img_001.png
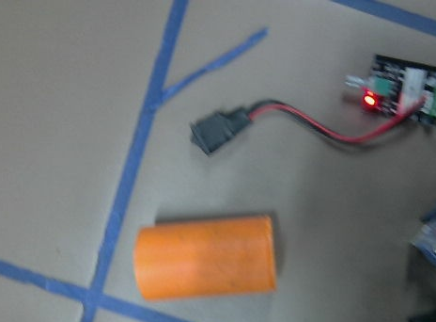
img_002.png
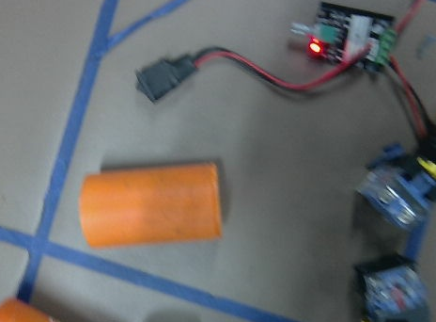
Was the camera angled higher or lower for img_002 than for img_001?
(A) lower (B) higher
(A) lower
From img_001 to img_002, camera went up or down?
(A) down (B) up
(A) down
